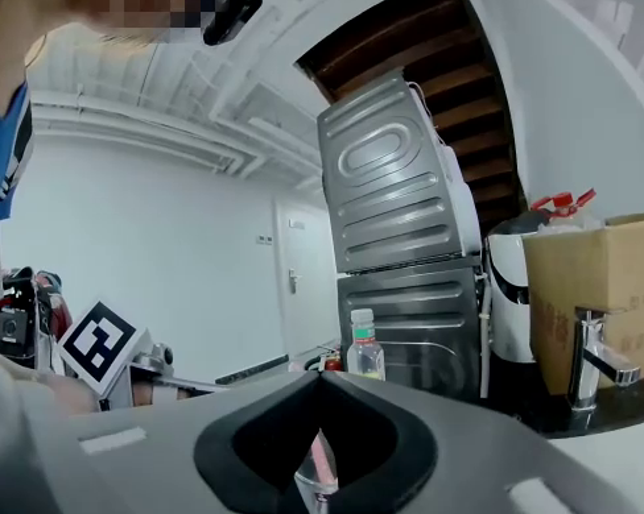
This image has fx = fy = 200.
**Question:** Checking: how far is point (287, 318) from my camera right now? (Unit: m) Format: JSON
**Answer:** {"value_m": 2.35}

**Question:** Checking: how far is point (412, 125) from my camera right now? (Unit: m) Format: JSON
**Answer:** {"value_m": 0.64}

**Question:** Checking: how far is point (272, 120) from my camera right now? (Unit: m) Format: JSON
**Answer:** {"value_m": 1.67}

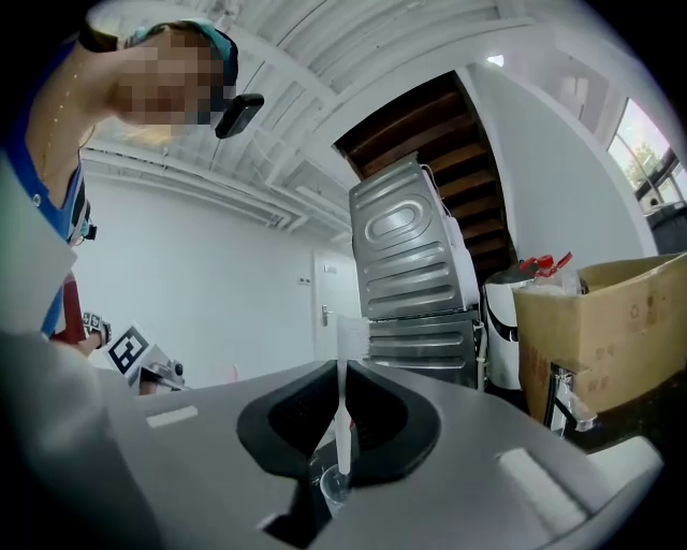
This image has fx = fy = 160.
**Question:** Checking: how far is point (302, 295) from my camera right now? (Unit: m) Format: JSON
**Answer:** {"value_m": 2.30}

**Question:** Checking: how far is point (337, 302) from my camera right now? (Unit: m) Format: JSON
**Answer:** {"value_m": 2.78}

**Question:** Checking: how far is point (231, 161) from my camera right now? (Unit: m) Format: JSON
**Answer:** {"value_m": 1.38}

